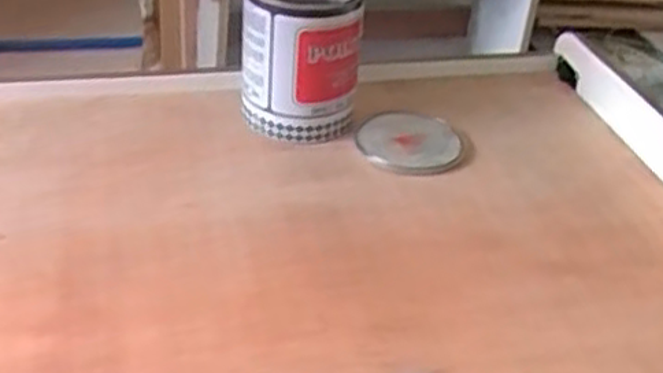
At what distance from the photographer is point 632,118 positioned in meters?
1.34

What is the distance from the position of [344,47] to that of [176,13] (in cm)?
84.0

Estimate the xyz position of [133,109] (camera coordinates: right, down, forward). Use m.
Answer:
(-0.280, -0.109, 1.207)

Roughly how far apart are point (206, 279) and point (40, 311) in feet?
0.58

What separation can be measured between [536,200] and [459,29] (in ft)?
3.35

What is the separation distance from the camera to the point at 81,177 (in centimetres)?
108.9

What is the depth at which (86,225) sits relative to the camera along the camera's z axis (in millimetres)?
1020

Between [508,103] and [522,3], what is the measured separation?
0.50 m

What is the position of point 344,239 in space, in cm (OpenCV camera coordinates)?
(1.5, 6.2, 100.8)

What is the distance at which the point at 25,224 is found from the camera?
100.9cm

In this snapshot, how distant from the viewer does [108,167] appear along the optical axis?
3.652 feet

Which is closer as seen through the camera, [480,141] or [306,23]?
[306,23]

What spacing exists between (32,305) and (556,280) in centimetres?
57.8

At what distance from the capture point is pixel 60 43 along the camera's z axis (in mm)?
2081

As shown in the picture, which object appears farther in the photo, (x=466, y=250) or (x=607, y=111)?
(x=607, y=111)

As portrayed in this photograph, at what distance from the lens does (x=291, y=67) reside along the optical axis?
43.85 inches

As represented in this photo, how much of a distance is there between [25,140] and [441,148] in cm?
56.0

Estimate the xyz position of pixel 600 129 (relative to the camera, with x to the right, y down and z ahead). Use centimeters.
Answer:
(39.5, -8.3, 126.1)

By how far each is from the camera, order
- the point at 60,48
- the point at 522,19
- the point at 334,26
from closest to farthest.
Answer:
the point at 334,26 → the point at 522,19 → the point at 60,48

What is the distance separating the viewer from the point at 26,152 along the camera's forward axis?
1.11 meters

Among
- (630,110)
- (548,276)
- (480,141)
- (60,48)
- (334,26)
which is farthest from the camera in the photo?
(60,48)

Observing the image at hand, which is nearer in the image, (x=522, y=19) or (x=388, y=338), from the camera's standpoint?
(x=388, y=338)

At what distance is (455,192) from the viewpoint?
3.656 ft
